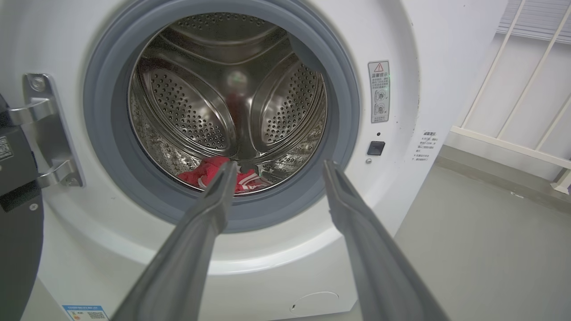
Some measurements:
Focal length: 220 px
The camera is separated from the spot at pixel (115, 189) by 299 mm.
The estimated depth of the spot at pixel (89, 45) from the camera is 214 mm.
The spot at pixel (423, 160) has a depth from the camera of 331 mm.
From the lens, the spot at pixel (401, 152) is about 322 mm away.
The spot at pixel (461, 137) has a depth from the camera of 1592 mm.
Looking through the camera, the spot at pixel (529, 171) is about 1471 mm away.
